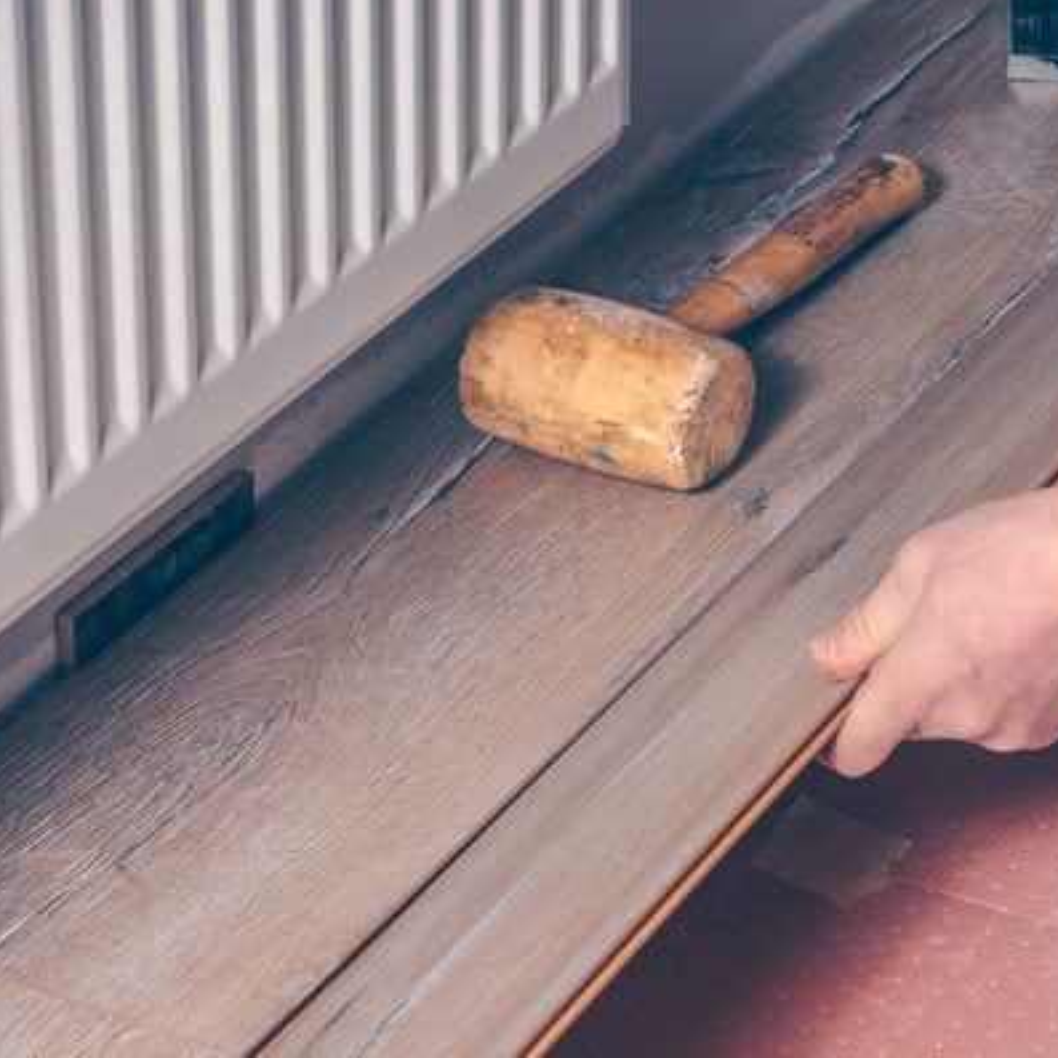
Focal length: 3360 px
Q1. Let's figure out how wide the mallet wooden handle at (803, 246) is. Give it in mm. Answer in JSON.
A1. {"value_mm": 34}

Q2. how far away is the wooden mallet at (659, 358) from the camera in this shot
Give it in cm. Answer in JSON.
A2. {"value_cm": 160.7}

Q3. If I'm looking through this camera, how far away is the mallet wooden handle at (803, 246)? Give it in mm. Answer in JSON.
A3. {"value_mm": 1774}

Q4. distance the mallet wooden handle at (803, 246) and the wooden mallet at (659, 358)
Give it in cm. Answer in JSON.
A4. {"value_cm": 19.2}

